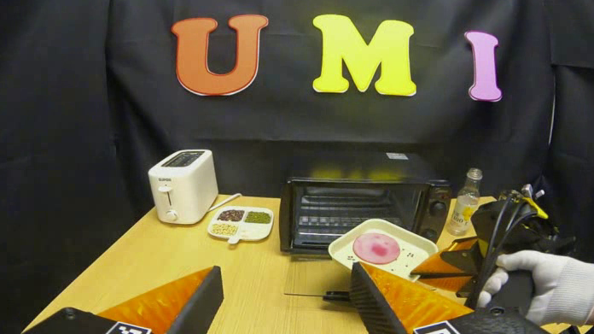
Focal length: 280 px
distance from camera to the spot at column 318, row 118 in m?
around 0.805 m
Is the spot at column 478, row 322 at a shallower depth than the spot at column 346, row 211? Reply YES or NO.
YES
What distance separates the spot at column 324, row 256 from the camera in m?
around 0.533 m
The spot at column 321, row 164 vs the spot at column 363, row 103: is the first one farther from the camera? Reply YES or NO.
NO
